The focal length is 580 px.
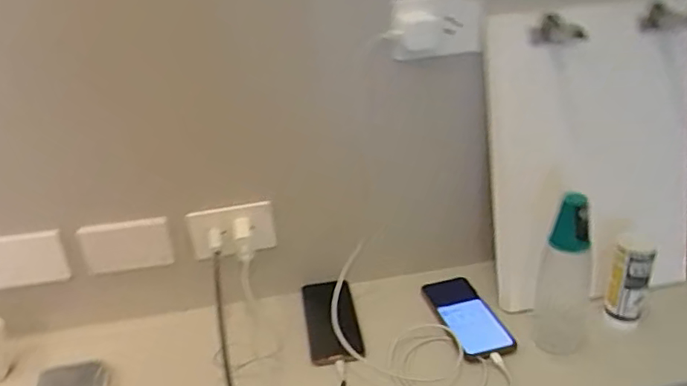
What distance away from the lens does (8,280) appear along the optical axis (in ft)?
2.730

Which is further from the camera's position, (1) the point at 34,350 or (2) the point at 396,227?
(2) the point at 396,227

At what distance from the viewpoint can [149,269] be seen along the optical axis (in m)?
0.877

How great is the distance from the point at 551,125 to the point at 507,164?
110mm

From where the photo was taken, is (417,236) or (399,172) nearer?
(399,172)

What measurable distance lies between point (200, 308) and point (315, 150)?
12.39 inches

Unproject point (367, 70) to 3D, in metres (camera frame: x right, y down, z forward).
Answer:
(0.033, -0.171, 0.812)

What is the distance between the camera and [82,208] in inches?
32.29

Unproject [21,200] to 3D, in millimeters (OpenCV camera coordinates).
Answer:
(-448, 10, 807)

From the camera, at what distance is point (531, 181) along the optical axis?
0.905m

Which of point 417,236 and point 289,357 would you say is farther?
point 417,236

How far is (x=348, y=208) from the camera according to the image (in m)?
1.069

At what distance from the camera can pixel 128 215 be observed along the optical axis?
829mm

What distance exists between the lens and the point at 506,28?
30.20 inches

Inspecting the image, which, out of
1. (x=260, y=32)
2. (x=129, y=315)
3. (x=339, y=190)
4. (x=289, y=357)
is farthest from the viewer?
(x=339, y=190)

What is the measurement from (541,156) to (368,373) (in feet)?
1.337

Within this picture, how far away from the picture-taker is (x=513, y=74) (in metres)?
0.800

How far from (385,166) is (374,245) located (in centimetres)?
19.5

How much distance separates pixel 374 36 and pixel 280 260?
52.7cm

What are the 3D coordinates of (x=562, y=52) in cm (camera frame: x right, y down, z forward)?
(28.0, -18.0, 74.8)

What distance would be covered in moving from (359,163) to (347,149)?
0.119 ft

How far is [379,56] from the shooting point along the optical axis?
2.567ft

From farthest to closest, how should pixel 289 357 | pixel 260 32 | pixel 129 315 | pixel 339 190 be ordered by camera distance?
pixel 339 190
pixel 129 315
pixel 289 357
pixel 260 32
